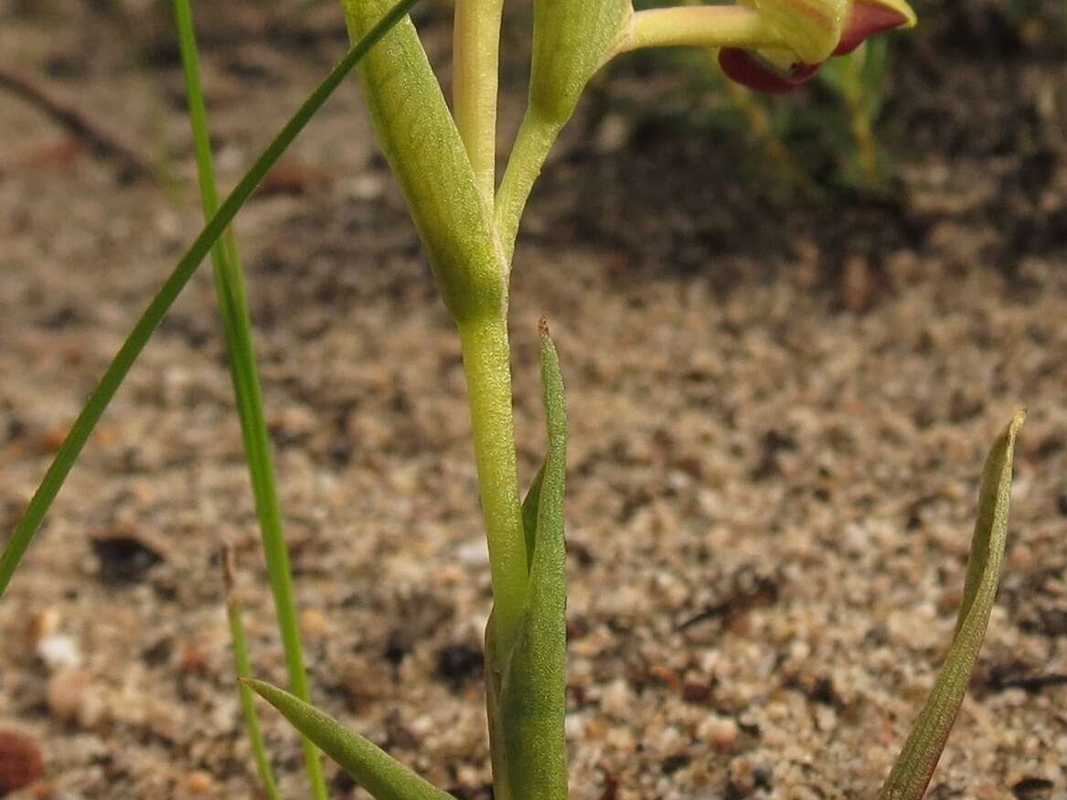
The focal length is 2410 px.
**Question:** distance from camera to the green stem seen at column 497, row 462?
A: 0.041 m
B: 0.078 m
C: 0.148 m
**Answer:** C: 0.148 m

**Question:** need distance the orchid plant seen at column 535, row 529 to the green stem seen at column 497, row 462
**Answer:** 0.005 m.

